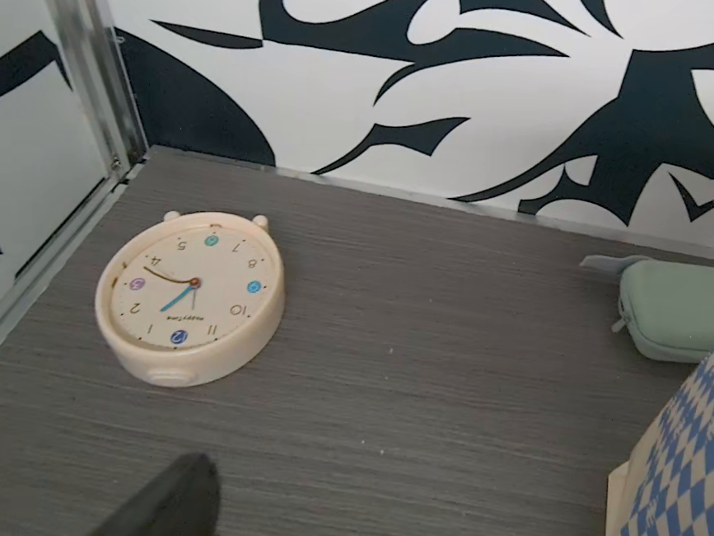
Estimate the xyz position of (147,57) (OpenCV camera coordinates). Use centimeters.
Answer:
(-19.5, -19.3, 56.3)

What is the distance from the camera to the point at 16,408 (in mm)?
441

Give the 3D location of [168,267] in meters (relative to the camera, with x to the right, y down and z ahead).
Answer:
(-0.137, -0.005, 0.471)

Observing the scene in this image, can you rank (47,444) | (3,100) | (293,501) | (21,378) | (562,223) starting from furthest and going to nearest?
(562,223)
(3,100)
(21,378)
(47,444)
(293,501)

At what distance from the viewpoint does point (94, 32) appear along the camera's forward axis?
534mm

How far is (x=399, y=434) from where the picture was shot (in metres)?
0.41

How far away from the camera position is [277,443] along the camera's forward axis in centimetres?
41.7

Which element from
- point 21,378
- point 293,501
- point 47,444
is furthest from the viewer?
point 21,378

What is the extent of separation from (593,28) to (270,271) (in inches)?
12.78

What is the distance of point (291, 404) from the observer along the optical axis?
432mm

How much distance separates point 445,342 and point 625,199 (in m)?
0.24

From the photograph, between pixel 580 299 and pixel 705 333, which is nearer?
pixel 705 333

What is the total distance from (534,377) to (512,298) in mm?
70

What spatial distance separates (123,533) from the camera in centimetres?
8.8

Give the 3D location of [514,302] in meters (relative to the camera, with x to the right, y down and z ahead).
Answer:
(0.140, 0.027, 0.476)

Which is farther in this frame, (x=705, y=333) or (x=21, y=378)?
(x=21, y=378)

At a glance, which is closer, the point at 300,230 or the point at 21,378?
the point at 21,378

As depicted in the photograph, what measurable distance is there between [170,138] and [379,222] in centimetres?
25.1

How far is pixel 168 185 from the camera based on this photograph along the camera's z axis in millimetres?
568

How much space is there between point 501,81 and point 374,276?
0.20 meters

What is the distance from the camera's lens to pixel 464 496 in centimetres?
38.8

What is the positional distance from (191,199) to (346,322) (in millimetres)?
196

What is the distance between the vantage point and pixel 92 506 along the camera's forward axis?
40.1 cm
